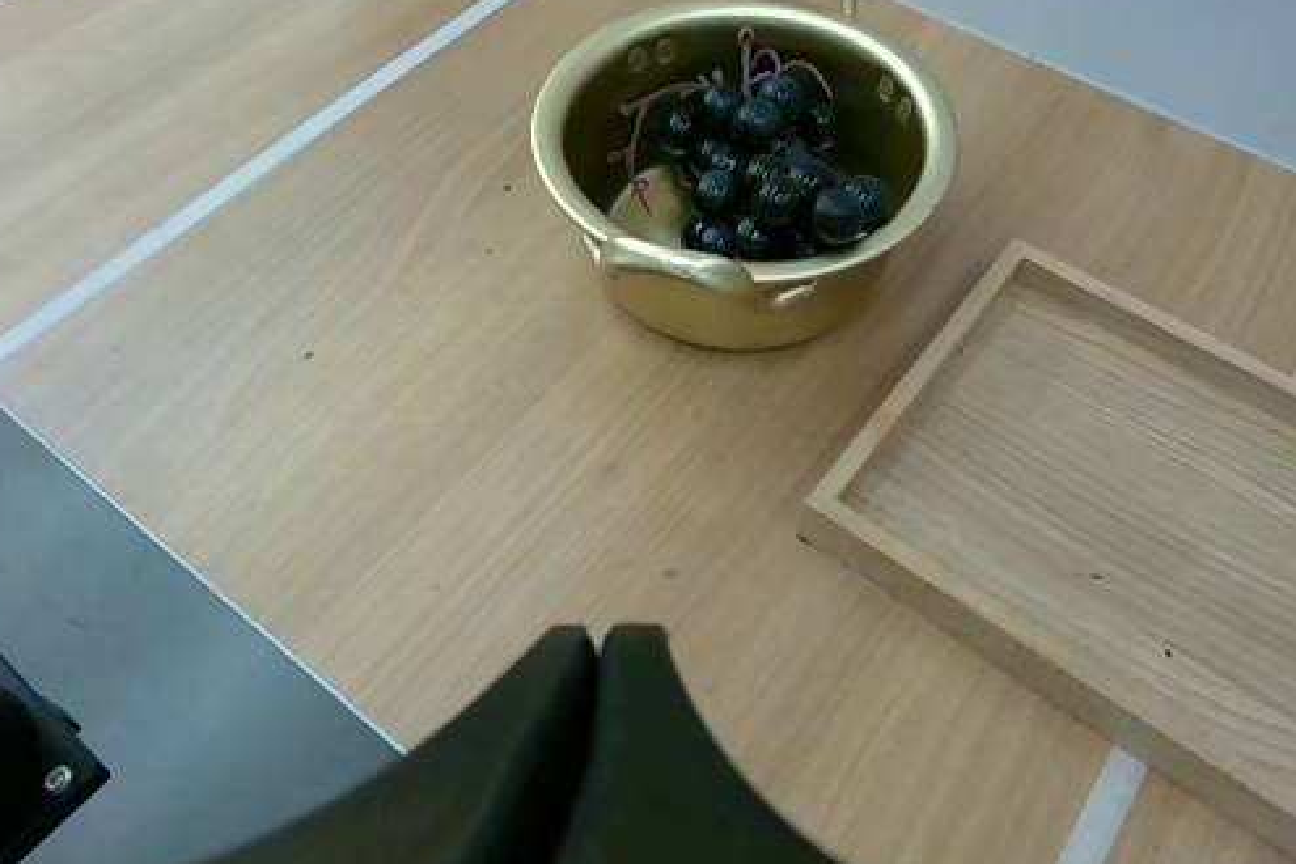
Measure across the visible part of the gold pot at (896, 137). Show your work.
Physical size ≈ 15.8 cm
Edge pixels: (664, 9), (849, 316)
Apparent size = sqrt((849 - 664)^2 + (316 - 9)^2) = 358 px
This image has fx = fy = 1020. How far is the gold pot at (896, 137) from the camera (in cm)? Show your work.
Depth = focal length * physical size / apparent size = 1020 * 15.8 / 358 = 45.0 cm
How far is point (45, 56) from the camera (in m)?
0.528
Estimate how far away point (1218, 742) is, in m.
0.323
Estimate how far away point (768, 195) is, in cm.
36.1
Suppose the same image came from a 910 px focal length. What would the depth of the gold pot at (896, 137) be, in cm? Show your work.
Depth = focal length * physical size / apparent size = 910 * 15.8 / 358 = 40.2 cm
